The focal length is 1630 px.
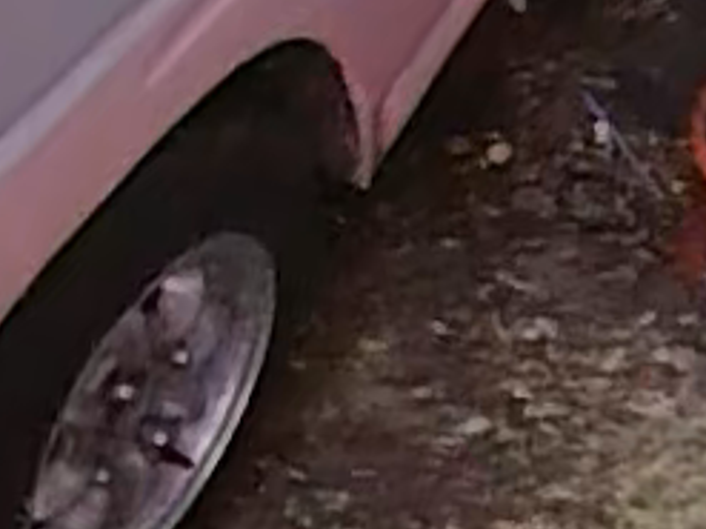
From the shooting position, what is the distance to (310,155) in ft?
4.726

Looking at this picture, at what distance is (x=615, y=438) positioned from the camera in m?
1.662

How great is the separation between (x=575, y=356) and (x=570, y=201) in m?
0.182

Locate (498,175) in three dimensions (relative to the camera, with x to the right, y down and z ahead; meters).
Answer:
(0.159, -0.098, 1.798)

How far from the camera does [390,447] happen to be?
1.648m

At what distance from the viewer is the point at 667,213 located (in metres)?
1.782

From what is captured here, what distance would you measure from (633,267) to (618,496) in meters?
0.268

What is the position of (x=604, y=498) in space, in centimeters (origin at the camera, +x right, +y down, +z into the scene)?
(24.2, 22.6, 162.7)

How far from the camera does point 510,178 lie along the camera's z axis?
5.916ft

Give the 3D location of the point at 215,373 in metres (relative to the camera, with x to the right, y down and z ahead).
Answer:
(-0.115, 0.091, 1.372)

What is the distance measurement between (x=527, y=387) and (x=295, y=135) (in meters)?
0.432

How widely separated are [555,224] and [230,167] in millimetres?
448

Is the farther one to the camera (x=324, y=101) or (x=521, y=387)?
(x=521, y=387)

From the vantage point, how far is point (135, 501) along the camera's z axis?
4.372ft

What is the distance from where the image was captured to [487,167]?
180.1cm

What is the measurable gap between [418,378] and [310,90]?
0.461 meters

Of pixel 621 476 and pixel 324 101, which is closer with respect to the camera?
pixel 324 101

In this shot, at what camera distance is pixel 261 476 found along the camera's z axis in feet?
5.224

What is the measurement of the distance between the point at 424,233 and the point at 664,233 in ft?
0.841

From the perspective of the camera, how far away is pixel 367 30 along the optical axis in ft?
4.208
